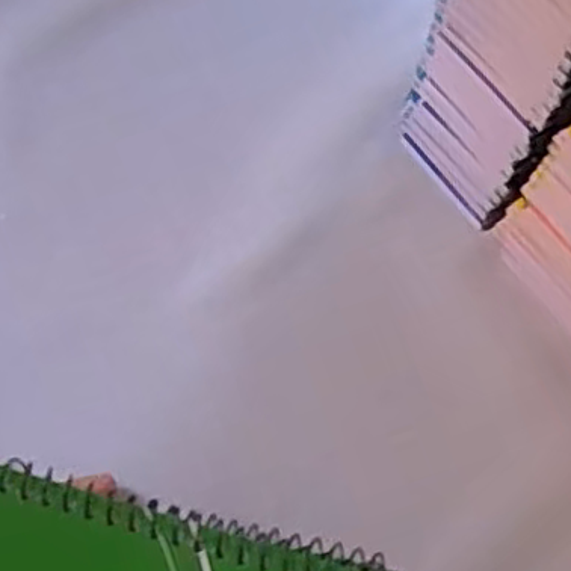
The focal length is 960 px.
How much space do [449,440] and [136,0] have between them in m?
0.359

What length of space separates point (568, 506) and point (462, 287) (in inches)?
5.41

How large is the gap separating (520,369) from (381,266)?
103 millimetres

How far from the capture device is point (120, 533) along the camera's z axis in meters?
0.279

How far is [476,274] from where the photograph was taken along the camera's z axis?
608 mm

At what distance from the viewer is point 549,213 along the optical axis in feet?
1.863

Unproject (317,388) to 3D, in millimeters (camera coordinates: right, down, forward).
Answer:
(19, 59, 576)

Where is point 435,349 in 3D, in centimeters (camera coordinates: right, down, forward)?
(9.0, 3.7, 58.9)

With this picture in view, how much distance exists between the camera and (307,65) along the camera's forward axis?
2.167ft

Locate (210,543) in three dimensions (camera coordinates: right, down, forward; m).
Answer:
(-0.021, 0.072, 0.282)

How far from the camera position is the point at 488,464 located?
57.1 cm

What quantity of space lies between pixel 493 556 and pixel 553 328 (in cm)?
14.3

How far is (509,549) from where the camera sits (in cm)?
55.7

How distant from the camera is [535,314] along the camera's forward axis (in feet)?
2.000

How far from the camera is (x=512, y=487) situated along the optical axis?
567 millimetres

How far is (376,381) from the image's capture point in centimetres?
58.0
